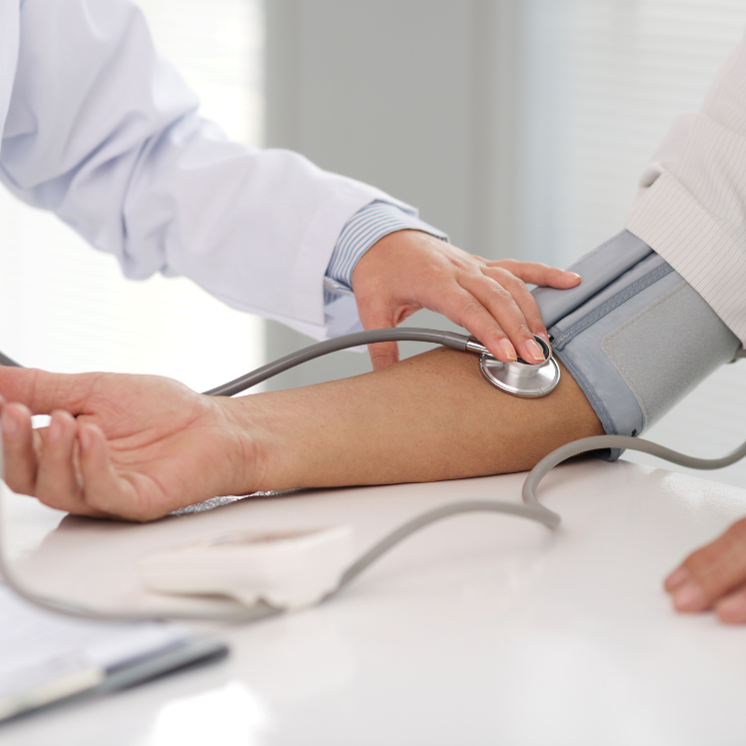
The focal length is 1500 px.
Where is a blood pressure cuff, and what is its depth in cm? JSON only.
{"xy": [634, 335], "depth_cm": 83.1}
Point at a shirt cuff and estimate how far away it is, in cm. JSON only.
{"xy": [366, 240], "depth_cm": 92.5}
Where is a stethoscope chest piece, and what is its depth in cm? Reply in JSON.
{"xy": [522, 373], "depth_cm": 82.4}
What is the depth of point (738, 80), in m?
0.91
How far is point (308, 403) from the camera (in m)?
0.81
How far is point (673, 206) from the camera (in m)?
0.88
